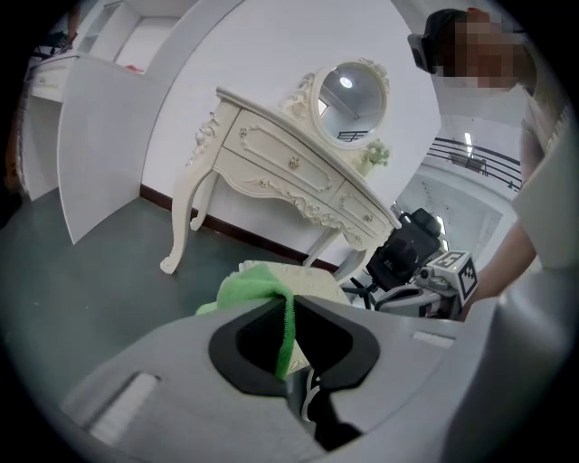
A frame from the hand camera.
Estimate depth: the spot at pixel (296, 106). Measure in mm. 597 mm.
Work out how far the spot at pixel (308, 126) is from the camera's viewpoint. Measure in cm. 66.7 cm.
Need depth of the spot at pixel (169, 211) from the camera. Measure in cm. 78.5 cm.
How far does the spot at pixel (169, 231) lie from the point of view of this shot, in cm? 68.4 cm.
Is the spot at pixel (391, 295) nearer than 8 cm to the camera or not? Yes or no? No.
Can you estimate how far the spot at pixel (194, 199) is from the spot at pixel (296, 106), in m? 0.830 m.
